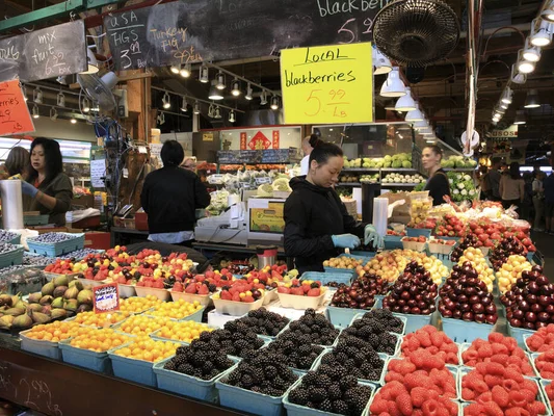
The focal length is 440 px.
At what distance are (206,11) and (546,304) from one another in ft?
8.84

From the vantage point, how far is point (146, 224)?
19.8ft

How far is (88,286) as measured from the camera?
281 centimetres

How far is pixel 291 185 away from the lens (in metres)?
3.52

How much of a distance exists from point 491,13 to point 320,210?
5936 millimetres

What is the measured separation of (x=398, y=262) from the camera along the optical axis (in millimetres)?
3016

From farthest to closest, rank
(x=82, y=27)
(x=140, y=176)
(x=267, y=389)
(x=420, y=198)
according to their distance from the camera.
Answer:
(x=140, y=176), (x=420, y=198), (x=82, y=27), (x=267, y=389)

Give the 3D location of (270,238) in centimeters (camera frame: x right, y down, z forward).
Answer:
(-7, 35, 507)

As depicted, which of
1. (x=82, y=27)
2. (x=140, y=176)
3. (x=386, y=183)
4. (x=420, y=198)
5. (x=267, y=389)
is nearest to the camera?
(x=267, y=389)

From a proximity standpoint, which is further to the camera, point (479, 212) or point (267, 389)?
point (479, 212)

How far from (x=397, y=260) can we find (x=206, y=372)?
5.77 ft

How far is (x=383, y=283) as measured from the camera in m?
2.54

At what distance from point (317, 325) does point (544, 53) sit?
1060 centimetres

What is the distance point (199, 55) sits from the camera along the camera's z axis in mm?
3114

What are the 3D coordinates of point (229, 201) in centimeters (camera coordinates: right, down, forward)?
(-61, -9, 562)

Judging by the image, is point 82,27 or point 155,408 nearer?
point 155,408

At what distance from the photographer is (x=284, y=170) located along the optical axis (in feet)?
35.8

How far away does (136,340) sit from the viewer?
1.99 metres

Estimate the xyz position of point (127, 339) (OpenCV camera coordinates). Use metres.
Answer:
(-0.69, 0.61, 2.03)

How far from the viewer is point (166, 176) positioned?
466 centimetres

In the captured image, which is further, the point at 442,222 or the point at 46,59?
the point at 442,222

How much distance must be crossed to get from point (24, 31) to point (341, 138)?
8.22m

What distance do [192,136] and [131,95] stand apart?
6.70 m
